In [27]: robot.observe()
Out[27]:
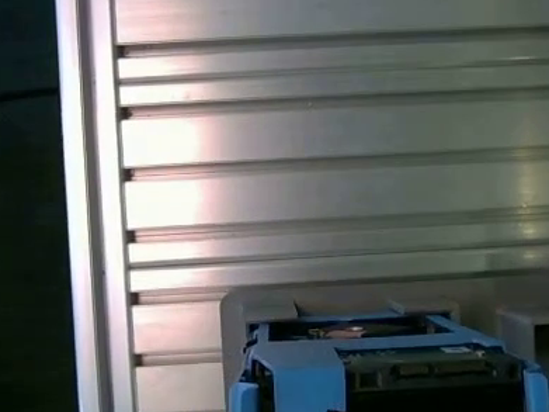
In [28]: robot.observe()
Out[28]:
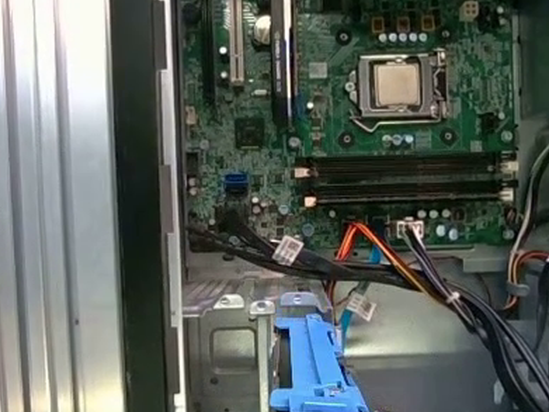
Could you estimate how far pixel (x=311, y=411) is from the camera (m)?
around 0.131 meters
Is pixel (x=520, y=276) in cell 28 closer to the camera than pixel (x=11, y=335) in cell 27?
yes
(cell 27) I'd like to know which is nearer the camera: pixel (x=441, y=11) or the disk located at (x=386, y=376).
the disk located at (x=386, y=376)
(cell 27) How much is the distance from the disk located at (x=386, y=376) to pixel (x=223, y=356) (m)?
around 0.167 meters
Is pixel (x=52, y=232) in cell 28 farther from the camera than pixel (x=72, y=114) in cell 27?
yes
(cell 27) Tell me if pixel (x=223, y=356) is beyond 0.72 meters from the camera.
no
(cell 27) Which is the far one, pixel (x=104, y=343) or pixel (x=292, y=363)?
pixel (x=104, y=343)
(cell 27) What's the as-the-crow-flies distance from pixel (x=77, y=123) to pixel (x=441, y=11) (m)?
around 0.247 meters
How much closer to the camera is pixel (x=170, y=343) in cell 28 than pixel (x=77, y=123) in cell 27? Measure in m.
0.102 meters
